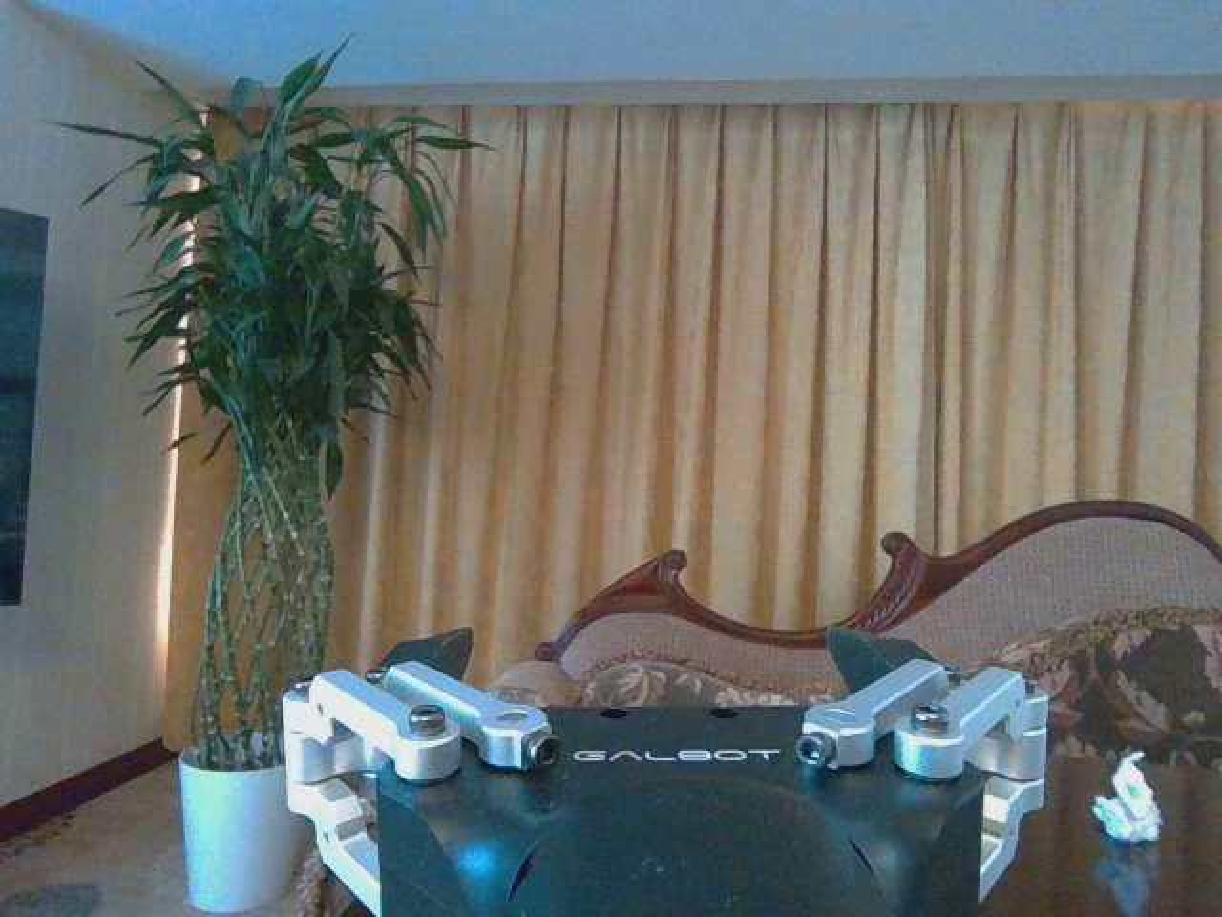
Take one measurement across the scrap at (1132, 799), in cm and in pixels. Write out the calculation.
True size ≈ 4.5 cm
Endpoints: (1093, 812), (1155, 793)
Apparent size = √((1155 − 1093)² + (812 − 793)²) = 65 px
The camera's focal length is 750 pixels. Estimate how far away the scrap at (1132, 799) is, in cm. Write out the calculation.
Depth = focal length × true size / apparent size = 750 × 4.5 / 65 = 51.9 cm
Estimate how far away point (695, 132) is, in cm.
249.7
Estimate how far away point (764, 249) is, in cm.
244.0
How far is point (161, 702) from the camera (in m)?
2.585
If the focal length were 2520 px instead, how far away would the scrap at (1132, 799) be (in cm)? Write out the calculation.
Depth = focal length × true size / apparent size = 2520 × 4.5 / 65 = 174.5 cm
